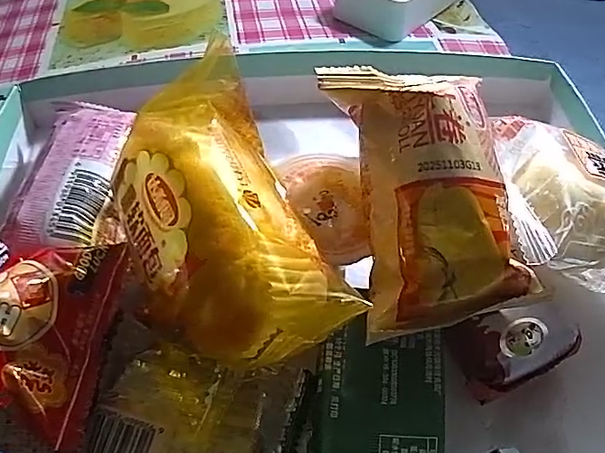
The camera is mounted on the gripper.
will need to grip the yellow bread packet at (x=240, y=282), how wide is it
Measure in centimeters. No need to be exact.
5 centimeters
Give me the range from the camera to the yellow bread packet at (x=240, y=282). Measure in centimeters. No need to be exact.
14 centimeters
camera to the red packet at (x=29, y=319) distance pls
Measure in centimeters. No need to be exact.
16 centimeters
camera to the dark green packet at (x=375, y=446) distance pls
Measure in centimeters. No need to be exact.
16 centimeters
